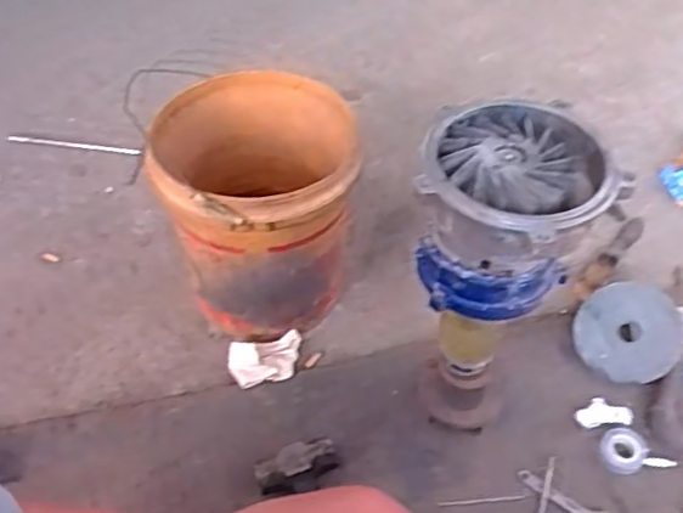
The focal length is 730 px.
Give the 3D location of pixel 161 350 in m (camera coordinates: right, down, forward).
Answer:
(-0.300, 0.157, 1.214)

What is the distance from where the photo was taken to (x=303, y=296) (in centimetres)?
115.1

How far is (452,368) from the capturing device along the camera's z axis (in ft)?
3.390

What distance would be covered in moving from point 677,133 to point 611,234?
379 millimetres

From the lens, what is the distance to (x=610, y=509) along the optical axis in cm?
101.1

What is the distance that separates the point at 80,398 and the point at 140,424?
11.3cm

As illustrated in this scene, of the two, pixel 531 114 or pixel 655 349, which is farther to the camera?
pixel 655 349

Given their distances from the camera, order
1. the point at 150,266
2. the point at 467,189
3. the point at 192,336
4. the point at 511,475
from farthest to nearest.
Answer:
the point at 150,266, the point at 192,336, the point at 511,475, the point at 467,189

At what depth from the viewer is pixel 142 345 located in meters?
1.226

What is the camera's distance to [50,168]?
1571 millimetres

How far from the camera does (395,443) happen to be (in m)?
1.089

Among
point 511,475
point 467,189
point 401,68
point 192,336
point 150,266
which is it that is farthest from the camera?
point 401,68

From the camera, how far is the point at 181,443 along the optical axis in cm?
110.4

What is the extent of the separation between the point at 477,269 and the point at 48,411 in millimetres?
718

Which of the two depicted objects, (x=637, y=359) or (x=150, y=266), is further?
(x=150, y=266)

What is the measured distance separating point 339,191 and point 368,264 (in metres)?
0.320

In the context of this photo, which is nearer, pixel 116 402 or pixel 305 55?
pixel 116 402

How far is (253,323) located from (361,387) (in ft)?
0.674

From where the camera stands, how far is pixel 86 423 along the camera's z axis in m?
1.114

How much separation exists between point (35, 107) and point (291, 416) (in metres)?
1.095

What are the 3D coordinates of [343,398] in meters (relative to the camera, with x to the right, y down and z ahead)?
(0.003, 0.221, 1.138)

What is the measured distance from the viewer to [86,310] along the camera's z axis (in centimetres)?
127.9

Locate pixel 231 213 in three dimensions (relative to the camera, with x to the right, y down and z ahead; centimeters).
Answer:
(-14.6, -5.7, 96.7)
